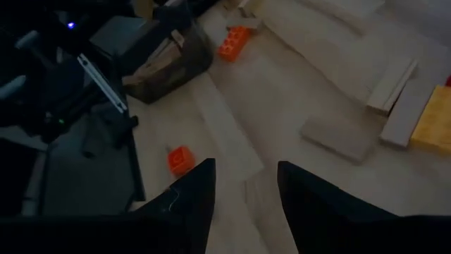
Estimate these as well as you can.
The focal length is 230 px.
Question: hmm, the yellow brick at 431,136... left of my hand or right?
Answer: right

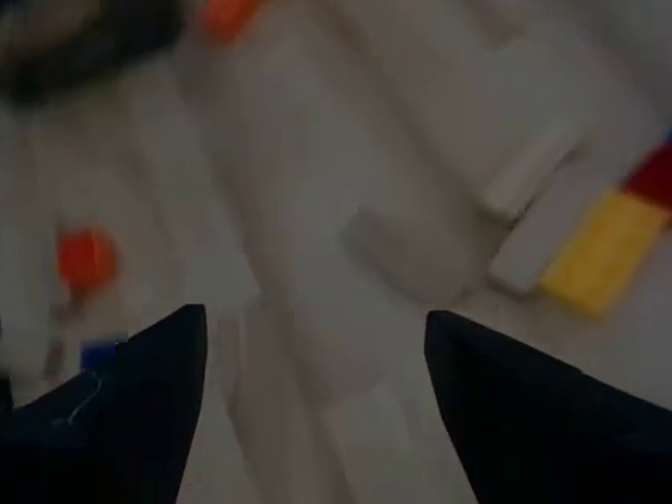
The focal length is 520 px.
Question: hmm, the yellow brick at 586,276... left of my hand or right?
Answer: right

